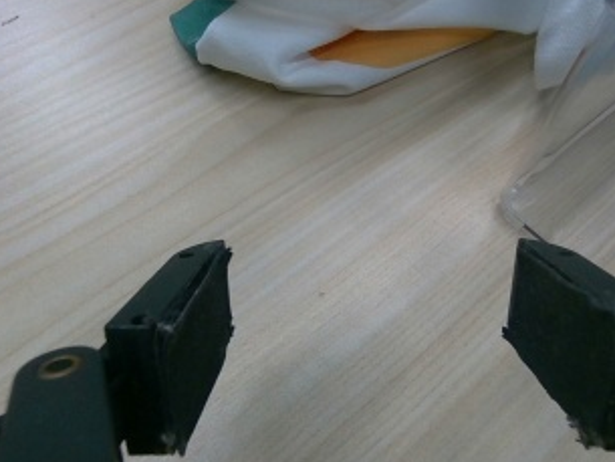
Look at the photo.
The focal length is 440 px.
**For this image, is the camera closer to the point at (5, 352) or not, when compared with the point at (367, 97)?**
Yes

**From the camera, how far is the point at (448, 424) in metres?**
0.118 meters

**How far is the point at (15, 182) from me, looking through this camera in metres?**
0.168 meters

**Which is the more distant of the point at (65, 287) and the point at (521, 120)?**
The point at (521, 120)

